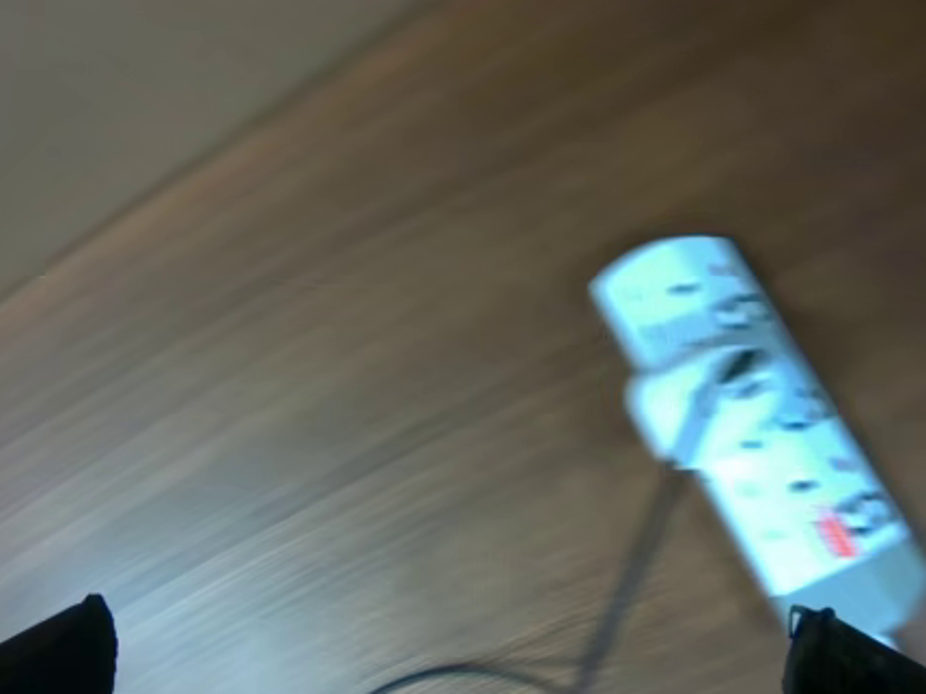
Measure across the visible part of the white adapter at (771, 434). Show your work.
True span ~ 7.2 cm
Edges: (701, 478), (827, 400)
Span in pixels = sqrt((827 - 701)**2 + (478 - 400)**2) = 148 px
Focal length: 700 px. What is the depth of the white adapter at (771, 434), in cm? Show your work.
Depth = focal length * true span / span in pixels = 700 * 7.2 / 148 = 34.1 cm
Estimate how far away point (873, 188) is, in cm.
35.8
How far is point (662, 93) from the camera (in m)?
0.39
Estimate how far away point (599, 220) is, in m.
0.39
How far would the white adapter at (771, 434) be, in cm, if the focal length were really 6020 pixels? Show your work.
Depth = focal length * true span / span in pixels = 6020 * 7.2 / 148 = 292.9 cm
